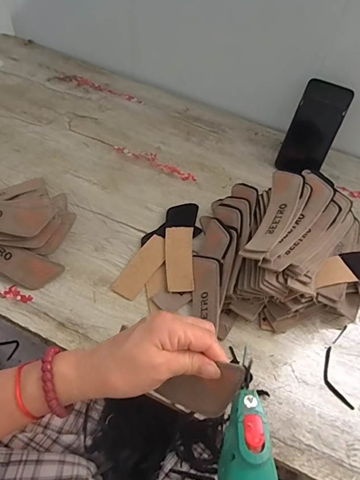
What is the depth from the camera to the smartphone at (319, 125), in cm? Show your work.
Opposite edges: (333, 83), (294, 173)
Real span across the line of sight ~ 18.2 cm
Span in pixels = sqrt((333 - 294)**2 + (173 - 83)**2) = 98 px
Focal length ~ 360 px
Distance from the camera = focal length * real span / span in pixels = 360 * 18.2 / 98 = 66.9 cm
